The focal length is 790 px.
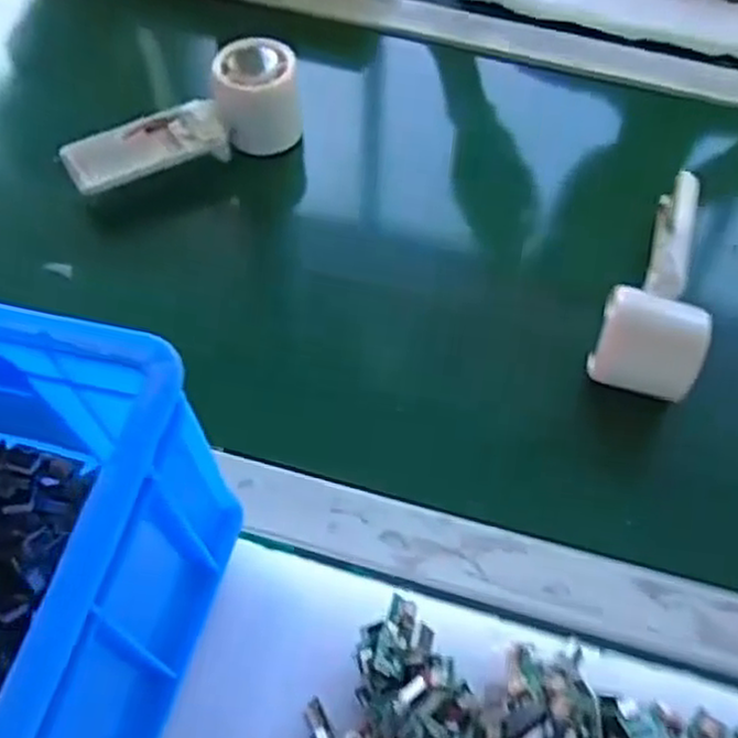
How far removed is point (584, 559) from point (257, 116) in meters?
0.376

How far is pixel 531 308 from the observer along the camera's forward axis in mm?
968

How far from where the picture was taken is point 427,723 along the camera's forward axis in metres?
0.309

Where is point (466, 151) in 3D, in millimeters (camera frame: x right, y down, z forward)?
(115, -242, 933)

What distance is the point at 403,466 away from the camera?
941 mm

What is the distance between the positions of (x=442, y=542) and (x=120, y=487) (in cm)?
20.3

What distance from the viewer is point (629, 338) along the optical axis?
446 mm

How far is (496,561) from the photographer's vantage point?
0.408 metres

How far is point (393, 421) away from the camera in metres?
0.952

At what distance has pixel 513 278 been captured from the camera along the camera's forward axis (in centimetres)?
96.3

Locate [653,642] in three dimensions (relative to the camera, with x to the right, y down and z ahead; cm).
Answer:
(14.6, 14.1, 38.0)

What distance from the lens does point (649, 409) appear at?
0.477 m

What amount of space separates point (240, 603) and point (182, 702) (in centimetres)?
5.0

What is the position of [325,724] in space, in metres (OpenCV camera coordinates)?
(-0.018, 0.152, 0.318)

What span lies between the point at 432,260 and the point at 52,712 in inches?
30.47

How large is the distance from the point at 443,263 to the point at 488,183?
0.104 m

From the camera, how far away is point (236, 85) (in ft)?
1.846
